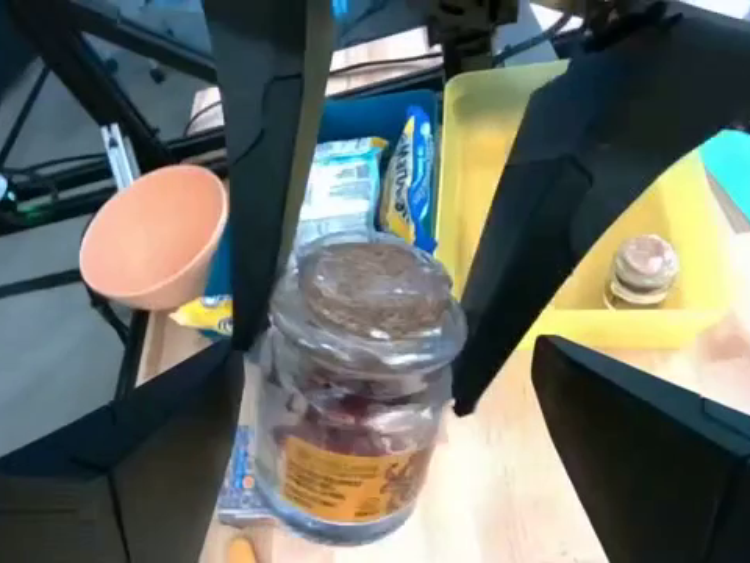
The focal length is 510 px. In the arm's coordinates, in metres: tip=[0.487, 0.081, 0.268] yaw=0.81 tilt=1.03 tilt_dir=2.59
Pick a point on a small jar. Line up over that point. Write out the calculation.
Small jar: pixel (366, 333)
Going straight down, the gripper lands at: (401, 363)
Gap right in the picture ≈ 0.000 m
Gap up in the picture ≈ -0.007 m (measured parallel to the ground, though from here the point appears above the landing spot)
Picture right, in the arm's axes = (cos(yaw), sin(yaw)) = (cos(0.81), sin(0.81)) = (0.689, 0.724)
Picture up, in the arm's axes = (-sin(yaw), cos(yaw)) = (-0.724, 0.689)
Move = gap right × picture right + gap up × picture up = 0.000 × (0.689, 0.724) + (-0.007) × (-0.724, 0.689) = (0.005, -0.005) m
New position = tip + move = (0.487, 0.081) + (0.005, -0.005) = (0.492, 0.076) m
Distance to move = √(0.005² + (-0.005)²) = 0.007 m
Lined up before the move (within 0.02 m)? 0.007 < 0.02, so yes
